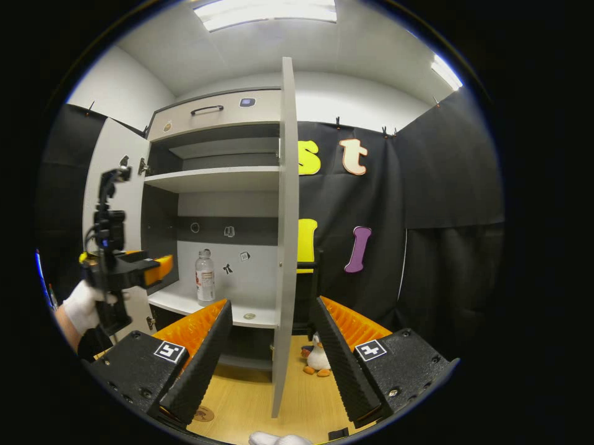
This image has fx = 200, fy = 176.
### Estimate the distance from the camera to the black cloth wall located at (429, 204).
Estimated at 986 millimetres.

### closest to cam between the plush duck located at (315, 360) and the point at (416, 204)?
Looks like the plush duck located at (315, 360).

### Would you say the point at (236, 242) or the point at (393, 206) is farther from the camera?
The point at (393, 206) lies farther out.

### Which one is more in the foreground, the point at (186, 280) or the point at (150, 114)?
That would be the point at (186, 280).

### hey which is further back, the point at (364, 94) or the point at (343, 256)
Looks like the point at (364, 94).

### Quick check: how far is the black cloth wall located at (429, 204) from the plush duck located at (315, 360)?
Straight line: 1085 millimetres.

